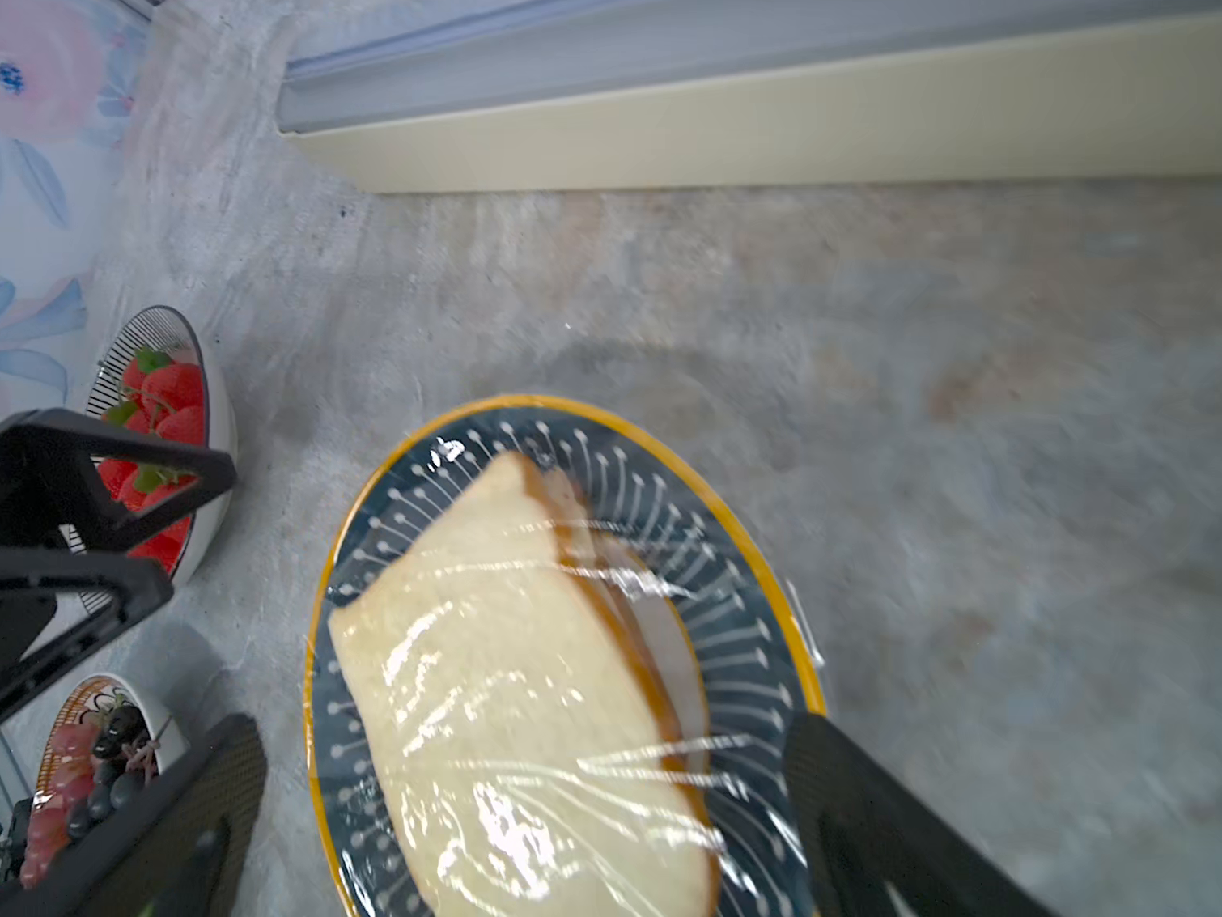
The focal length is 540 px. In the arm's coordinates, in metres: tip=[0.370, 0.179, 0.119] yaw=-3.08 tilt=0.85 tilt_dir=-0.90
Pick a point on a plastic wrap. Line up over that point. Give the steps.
Plastic wrap: at (514, 731)
Going straight down, the gripper lands at: (675, 671)
Offset right in the picture: about -0.050 m
Offset up in the picture: about -0.020 m
Picture right, in the arm's axes = (cos(yaw), sin(yaw)) = (cos(-3.08), sin(-3.08)) = (-0.998, -0.062)
Picture up, in the arm's axes = (-sin(yaw), cos(yaw)) = (0.062, -0.998)
Move = offset right * picture right + offset up * picture up = -0.050 * (-0.998, -0.062) + (-0.020) * (0.062, -0.998) = (0.049, 0.023) m
New position = tip + move = (0.370, 0.179) + (0.049, 0.023) = (0.419, 0.202) m
Length of the move = sqrt(0.049^2 + 0.023^2) = 0.054 m
Lined up before moving (within 0.02 m)? 0.054 >= 0.02, so no
